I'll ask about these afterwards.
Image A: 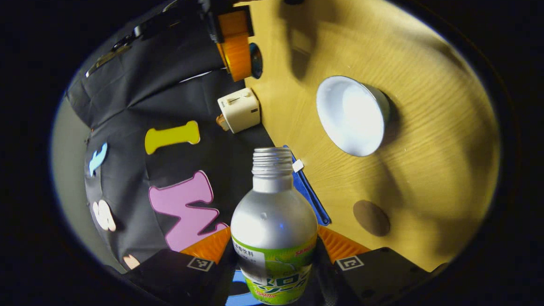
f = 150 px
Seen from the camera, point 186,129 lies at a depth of 23.8 inches.
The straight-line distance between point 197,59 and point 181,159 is 22.4 inches.
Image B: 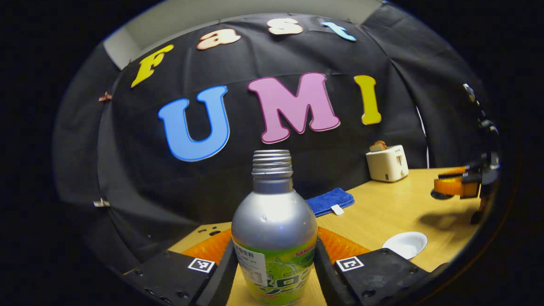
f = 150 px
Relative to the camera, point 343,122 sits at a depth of 24.3 inches.
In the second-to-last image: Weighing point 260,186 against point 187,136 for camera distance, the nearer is point 260,186.
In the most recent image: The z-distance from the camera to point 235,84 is 23.3 inches.
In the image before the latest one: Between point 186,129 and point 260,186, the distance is 26.0 inches.
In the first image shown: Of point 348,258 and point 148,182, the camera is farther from point 148,182.
